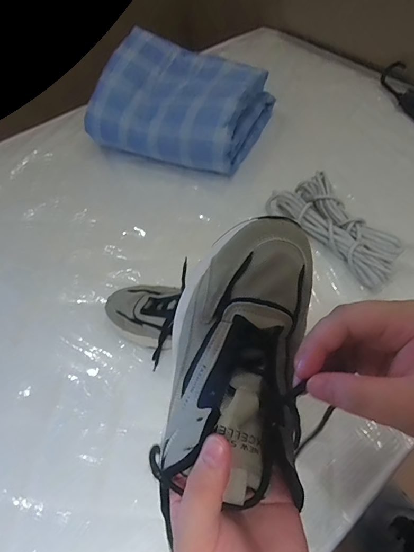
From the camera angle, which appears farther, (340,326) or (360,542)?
(360,542)

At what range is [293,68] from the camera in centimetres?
107.6

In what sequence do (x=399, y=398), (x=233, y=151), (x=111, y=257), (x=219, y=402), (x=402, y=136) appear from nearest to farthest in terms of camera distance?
(x=399, y=398) → (x=219, y=402) → (x=111, y=257) → (x=233, y=151) → (x=402, y=136)

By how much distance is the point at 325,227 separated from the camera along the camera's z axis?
698 millimetres

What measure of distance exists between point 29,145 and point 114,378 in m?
0.684

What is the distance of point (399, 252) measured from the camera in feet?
2.147

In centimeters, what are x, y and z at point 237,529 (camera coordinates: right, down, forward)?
(1.8, 14.8, 21.4)

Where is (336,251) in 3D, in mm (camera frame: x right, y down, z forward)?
(245, -45, 691)

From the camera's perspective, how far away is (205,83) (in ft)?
2.654

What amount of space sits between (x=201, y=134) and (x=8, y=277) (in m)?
0.478

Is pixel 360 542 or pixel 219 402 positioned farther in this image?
pixel 360 542

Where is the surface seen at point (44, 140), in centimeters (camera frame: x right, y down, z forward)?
(-41.8, -34.9, 94.6)

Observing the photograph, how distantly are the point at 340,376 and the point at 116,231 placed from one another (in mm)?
647

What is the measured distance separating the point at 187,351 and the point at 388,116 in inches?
36.86

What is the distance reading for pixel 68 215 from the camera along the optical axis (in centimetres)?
79.8

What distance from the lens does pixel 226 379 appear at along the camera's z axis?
260 mm

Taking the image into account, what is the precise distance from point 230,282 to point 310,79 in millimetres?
968

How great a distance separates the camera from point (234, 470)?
0.745 ft

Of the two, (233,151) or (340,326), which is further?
(233,151)

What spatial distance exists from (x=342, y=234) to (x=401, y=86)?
0.557m

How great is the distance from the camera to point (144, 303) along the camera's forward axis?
0.598m

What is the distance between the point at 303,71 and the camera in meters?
1.056

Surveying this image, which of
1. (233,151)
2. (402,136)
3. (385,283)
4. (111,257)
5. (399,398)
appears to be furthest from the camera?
(402,136)
